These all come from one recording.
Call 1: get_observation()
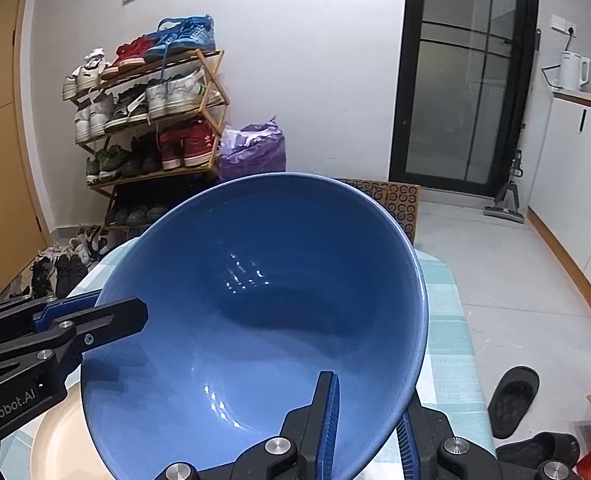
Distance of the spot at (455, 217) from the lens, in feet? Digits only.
6
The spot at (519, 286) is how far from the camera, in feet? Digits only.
4
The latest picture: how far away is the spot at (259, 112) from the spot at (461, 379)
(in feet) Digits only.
4
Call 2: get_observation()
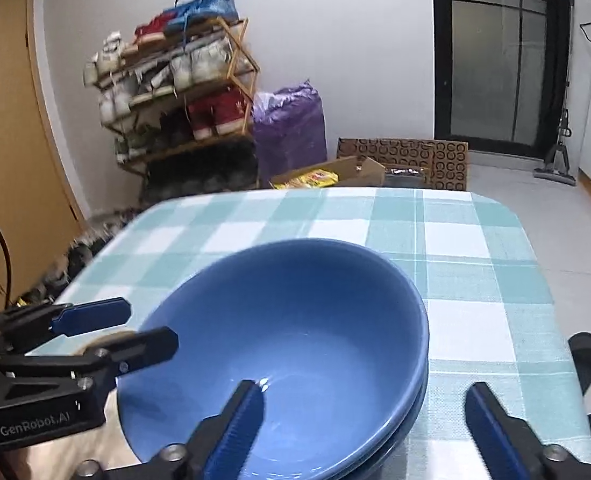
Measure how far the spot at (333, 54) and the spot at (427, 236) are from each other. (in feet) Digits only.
3
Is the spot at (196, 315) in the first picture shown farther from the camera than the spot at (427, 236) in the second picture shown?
no
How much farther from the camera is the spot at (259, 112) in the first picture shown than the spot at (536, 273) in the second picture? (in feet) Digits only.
3
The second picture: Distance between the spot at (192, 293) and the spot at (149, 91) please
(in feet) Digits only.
4
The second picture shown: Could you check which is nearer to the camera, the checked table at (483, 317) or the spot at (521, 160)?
checked table at (483, 317)
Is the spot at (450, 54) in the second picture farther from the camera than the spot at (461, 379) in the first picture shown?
yes
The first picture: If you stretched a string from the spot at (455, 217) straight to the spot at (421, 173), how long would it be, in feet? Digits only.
1
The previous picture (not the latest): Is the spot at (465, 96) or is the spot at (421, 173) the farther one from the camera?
spot at (421, 173)
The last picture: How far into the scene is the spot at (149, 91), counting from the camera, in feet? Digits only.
4
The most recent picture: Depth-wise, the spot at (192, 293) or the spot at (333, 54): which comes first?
spot at (192, 293)
